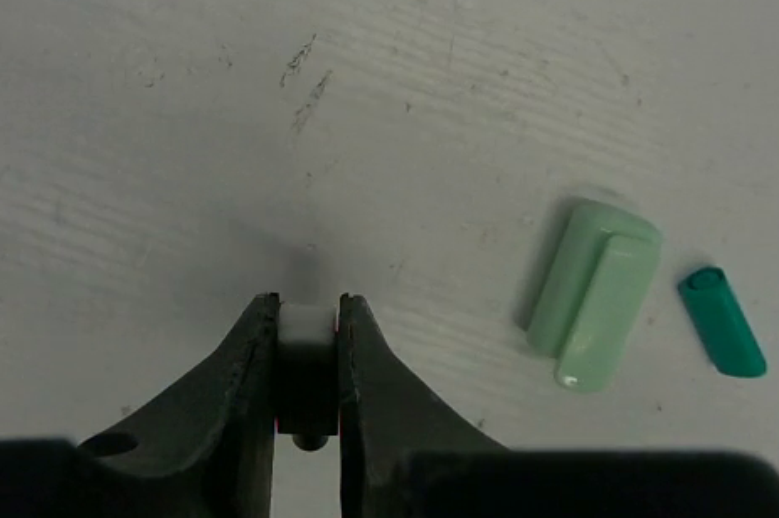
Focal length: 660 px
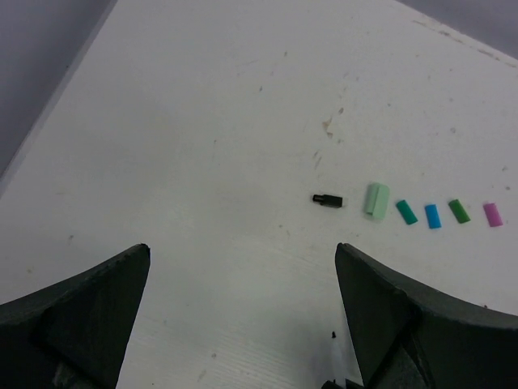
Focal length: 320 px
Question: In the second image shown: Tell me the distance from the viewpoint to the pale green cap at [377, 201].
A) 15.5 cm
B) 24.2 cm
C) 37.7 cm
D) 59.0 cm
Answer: C

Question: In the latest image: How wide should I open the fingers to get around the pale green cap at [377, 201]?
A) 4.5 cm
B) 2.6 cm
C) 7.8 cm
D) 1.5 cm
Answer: B

